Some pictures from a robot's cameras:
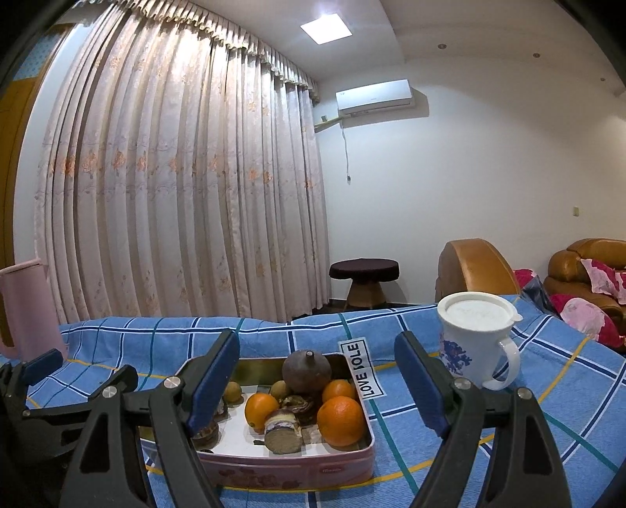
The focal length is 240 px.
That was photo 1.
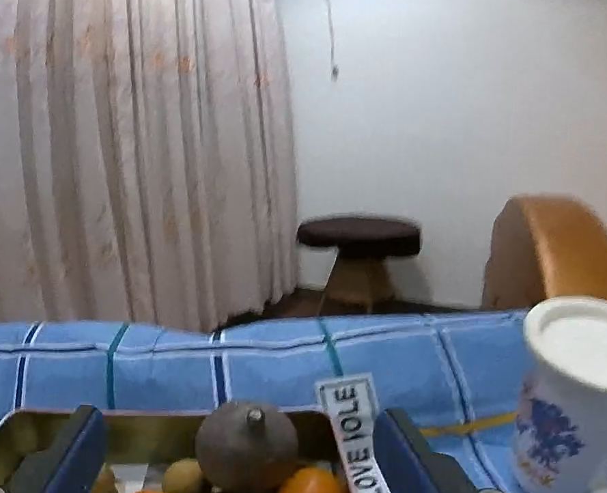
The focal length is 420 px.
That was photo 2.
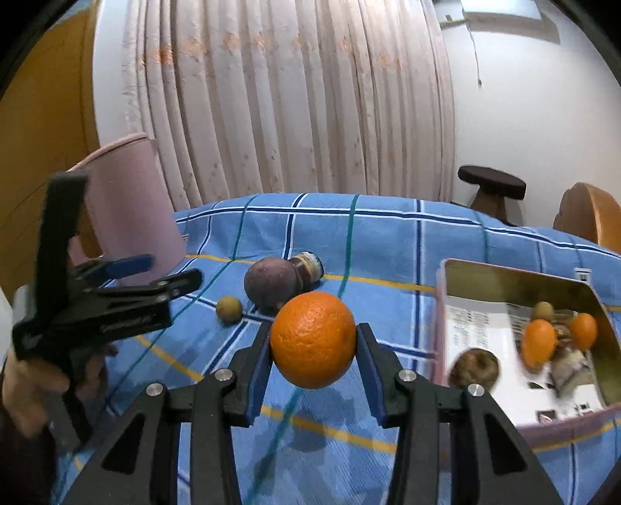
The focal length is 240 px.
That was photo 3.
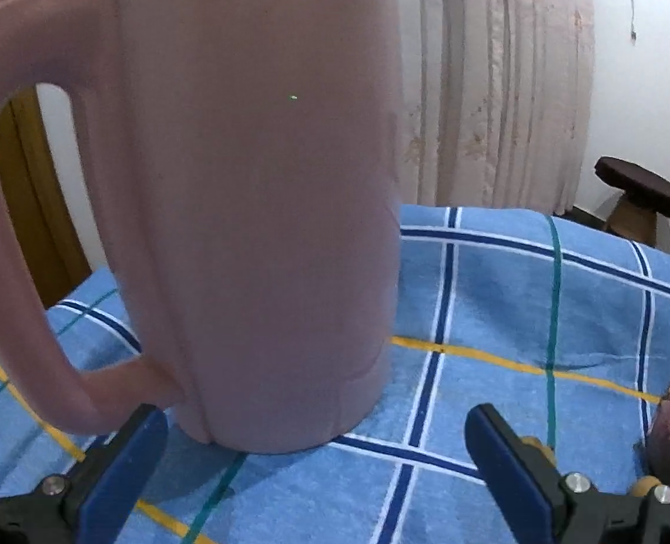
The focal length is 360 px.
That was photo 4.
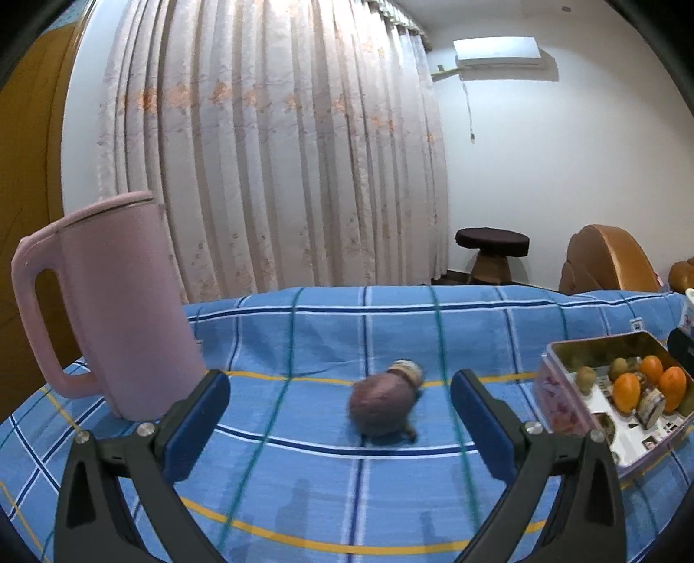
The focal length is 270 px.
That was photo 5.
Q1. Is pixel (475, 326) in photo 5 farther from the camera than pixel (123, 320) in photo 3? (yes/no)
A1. Yes

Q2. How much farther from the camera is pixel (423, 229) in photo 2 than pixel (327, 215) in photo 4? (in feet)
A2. 7.3

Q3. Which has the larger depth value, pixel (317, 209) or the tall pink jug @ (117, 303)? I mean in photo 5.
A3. pixel (317, 209)

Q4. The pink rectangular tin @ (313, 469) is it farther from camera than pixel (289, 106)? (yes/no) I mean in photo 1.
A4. No

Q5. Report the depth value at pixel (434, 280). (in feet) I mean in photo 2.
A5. 7.8

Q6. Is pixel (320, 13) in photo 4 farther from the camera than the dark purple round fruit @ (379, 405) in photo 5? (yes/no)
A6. No

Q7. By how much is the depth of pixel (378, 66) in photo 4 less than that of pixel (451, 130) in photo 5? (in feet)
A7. 6.0

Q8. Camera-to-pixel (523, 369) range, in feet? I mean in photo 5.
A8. 0.7

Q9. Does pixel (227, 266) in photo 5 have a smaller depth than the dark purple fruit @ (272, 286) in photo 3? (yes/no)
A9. No

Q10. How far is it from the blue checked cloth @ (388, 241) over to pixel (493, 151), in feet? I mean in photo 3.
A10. 7.6

